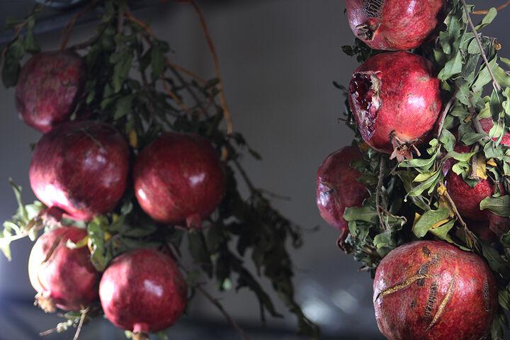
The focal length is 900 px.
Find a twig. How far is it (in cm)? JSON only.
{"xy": [380, 193], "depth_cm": 83.8}
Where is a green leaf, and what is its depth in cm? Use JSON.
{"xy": [429, 221], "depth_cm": 80.8}
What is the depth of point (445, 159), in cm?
80.3
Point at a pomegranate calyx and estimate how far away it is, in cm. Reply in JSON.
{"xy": [403, 149], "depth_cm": 80.8}
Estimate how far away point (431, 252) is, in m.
0.788
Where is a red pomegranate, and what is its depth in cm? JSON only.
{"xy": [394, 101], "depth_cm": 80.1}
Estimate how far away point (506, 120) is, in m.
0.796
